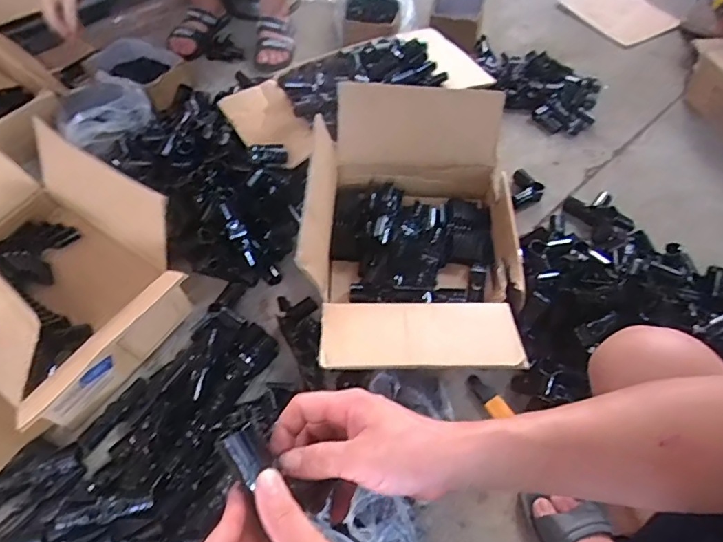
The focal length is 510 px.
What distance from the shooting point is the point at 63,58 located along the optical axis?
5.058ft

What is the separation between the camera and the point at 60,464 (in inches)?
30.19

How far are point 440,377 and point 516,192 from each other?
0.49 meters

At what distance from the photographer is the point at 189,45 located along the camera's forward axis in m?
1.47

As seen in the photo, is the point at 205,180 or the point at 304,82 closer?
the point at 205,180

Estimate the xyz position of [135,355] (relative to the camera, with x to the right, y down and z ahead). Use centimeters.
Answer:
(-36.9, 13.8, 84.5)

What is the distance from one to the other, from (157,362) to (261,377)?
0.19m

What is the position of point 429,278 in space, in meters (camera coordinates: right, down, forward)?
(0.125, 0.013, 0.924)

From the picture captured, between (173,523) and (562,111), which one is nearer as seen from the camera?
(173,523)

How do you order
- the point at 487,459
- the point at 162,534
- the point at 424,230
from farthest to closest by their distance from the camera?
1. the point at 424,230
2. the point at 162,534
3. the point at 487,459

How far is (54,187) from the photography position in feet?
2.97

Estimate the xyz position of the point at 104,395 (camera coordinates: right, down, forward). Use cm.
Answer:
(-41.3, 20.2, 83.7)

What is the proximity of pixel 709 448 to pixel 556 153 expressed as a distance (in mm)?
991

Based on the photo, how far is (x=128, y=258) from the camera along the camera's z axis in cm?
89.3

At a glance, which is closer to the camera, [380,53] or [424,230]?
[424,230]

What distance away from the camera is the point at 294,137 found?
3.391 ft

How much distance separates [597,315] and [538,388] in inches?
6.08

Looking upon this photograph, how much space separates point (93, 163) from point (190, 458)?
47.3 cm

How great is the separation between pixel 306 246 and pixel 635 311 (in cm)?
53.8

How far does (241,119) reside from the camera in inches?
43.91

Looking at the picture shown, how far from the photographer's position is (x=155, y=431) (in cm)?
78.7

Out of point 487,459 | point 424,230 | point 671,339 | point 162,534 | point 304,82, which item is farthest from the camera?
point 304,82

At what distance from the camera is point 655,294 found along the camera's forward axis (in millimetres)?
815
